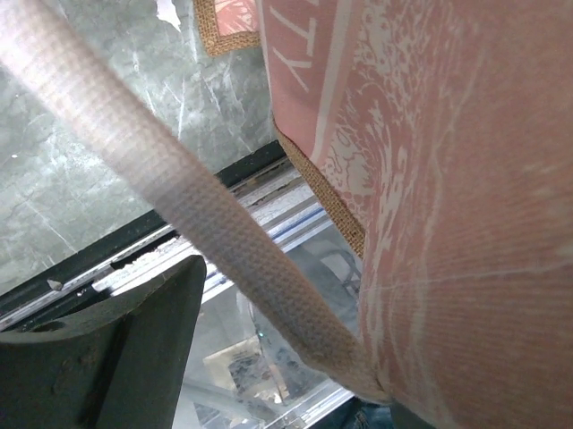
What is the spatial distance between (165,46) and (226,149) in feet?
0.274

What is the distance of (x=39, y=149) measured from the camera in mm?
214

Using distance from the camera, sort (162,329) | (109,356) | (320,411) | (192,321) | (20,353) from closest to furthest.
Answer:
(20,353)
(109,356)
(162,329)
(192,321)
(320,411)

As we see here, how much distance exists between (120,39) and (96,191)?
10.3cm

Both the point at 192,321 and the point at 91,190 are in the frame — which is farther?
the point at 91,190

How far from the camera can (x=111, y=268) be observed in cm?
28.5

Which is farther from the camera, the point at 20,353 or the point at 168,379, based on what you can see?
the point at 168,379

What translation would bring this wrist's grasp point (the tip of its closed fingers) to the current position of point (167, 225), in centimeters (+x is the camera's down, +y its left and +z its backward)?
(-1.1, 9.9, -14.1)

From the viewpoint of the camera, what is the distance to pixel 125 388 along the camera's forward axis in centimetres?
8.1

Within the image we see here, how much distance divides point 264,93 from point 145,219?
0.135 meters

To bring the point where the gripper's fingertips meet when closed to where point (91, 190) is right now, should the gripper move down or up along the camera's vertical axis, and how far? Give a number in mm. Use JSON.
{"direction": "up", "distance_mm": 37}

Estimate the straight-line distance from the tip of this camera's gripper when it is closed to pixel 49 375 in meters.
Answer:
0.102

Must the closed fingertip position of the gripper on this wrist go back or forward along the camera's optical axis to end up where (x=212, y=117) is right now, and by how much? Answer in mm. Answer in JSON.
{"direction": "forward", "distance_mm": 103}

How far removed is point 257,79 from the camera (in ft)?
0.825

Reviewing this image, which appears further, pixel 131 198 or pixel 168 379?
pixel 131 198

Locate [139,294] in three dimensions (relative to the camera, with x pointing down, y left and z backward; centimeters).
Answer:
(2.2, 4.1, -9.8)

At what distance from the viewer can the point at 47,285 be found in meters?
0.268

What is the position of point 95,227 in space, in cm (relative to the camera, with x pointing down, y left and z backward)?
(0.8, 14.2, -26.0)

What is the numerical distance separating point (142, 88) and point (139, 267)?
148 mm

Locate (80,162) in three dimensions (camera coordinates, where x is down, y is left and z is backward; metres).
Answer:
(-0.036, 0.135, -0.229)

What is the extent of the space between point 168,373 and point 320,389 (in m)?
0.629

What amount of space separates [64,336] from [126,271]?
0.245 meters

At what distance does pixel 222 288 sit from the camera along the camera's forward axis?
354 mm

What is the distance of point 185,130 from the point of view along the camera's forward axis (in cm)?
24.9

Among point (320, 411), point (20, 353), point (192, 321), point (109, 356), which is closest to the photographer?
point (20, 353)

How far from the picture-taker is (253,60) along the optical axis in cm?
24.2

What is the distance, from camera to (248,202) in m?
0.311
